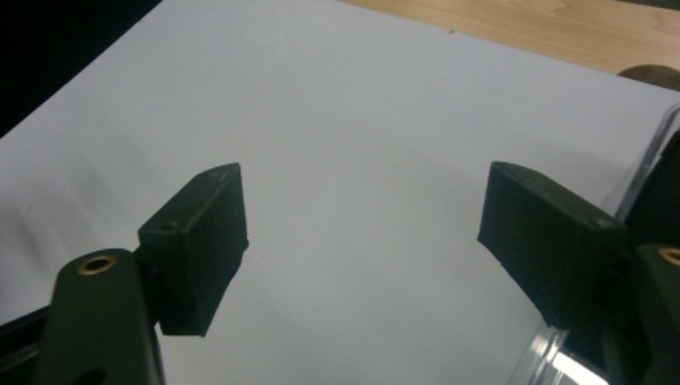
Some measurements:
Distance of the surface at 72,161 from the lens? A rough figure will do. Its depth is about 37 cm.
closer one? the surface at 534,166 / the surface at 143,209 The nearer one is the surface at 534,166.
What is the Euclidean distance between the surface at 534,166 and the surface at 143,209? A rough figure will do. Best guess: 31 cm.
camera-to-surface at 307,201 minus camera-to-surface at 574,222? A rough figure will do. It's 19 cm deeper.
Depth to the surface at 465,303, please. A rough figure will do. Roughly 20 cm from the viewpoint.
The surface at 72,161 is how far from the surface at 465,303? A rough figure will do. The distance is about 41 cm.
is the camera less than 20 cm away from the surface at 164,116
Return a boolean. False
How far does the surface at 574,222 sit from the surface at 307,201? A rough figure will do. roughly 20 cm
